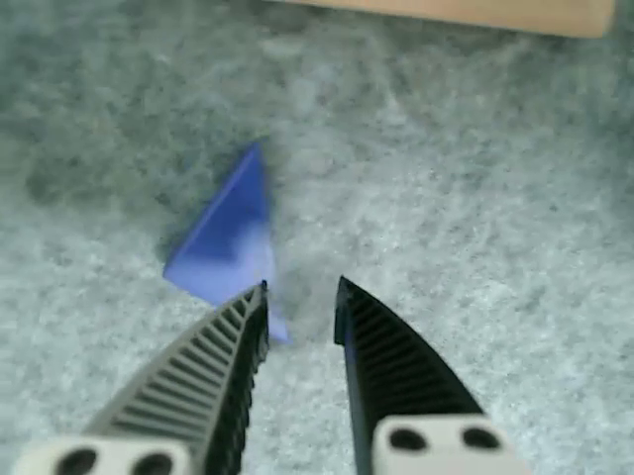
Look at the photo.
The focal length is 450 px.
> Tell me the depth offset from pixel 59,150 to pixel 551,253.
4.7 cm.
> What depth would a depth sensor at the camera report for pixel 581,252?
17.0 cm.
> Is pixel 543,297 farther from the camera than pixel 425,66, or is it the other way around?
Pixel 543,297.
> how far apart pixel 59,150 and pixel 581,252
17.8 cm.
> From the camera, how far is pixel 156,153?
12.5 cm.
> 7 cm — is pixel 326,288 closer than that to the camera?
No.
